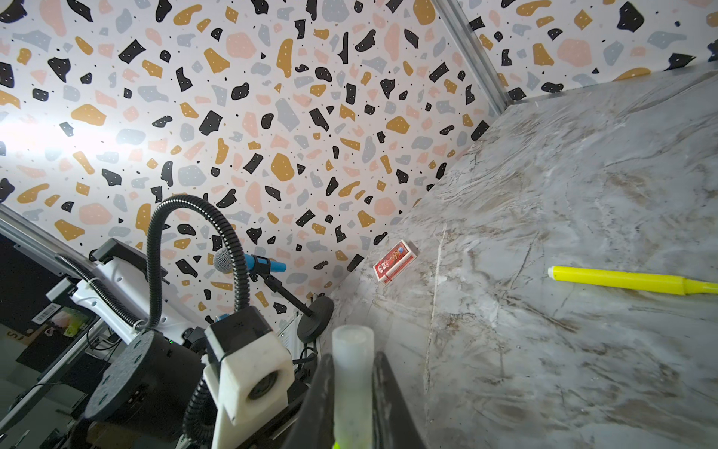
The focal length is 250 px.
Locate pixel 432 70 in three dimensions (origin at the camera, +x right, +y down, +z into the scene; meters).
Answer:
(0.206, -0.367, 0.652)

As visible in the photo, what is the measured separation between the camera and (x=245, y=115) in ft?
1.993

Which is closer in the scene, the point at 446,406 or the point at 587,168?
the point at 446,406

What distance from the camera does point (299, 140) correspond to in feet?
2.103

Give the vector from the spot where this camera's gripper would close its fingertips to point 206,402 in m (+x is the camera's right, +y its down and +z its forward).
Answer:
(-0.099, 0.065, 0.077)

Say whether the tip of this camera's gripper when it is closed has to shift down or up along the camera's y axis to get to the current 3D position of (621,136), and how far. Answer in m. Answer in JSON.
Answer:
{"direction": "up", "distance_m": 0.163}

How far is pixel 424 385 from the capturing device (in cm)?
32.3

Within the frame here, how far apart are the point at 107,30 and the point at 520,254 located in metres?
0.873

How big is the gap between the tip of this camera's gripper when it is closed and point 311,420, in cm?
3.6

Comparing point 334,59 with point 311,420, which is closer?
point 311,420

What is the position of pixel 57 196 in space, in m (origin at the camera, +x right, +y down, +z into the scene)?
(-0.669, -0.055, 0.568)

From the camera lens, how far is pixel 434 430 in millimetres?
282

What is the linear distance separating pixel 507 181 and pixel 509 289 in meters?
0.221

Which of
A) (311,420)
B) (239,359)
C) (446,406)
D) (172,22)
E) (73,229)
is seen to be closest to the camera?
(311,420)

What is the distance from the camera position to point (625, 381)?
0.205 m

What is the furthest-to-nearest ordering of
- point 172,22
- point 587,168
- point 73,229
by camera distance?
point 73,229, point 172,22, point 587,168

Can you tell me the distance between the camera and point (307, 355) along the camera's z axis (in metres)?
0.560

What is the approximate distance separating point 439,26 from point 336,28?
0.853 ft

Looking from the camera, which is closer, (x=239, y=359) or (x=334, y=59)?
(x=239, y=359)

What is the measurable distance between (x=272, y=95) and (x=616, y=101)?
2.160ft

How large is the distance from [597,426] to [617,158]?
0.313m

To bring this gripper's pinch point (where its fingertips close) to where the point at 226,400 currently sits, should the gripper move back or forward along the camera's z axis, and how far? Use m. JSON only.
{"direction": "forward", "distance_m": 0.034}

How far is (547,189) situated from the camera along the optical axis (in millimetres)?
386

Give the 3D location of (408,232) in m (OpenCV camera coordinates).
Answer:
(0.130, 0.024, 0.592)

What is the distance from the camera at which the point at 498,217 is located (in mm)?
420

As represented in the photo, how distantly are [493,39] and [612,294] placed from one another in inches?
23.06

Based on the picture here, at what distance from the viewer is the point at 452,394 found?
0.292 meters
